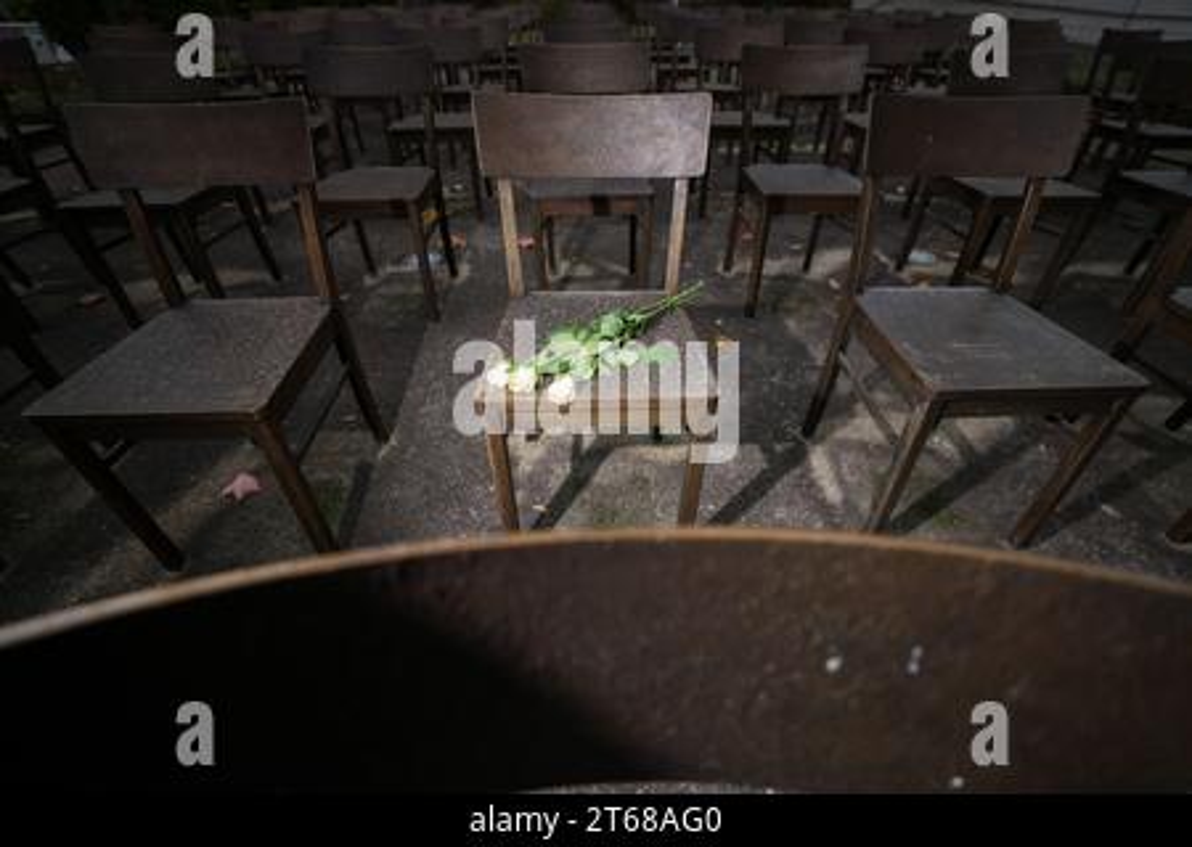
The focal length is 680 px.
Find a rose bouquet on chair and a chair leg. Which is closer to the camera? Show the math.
Rose bouquet on chair: pixel (589, 350), depth: about 107.5 cm
Chair leg: pixel (1068, 472), depth: about 119.4 cm
Comparison: 107.5 < 119.4
Closer: rose bouquet on chair
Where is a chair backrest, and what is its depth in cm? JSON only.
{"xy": [202, 162], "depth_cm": 117.9}
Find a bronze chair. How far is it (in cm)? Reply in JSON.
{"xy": [205, 337], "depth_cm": 121.1}
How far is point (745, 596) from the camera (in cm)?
36.6
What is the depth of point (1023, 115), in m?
1.16
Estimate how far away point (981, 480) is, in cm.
146.9
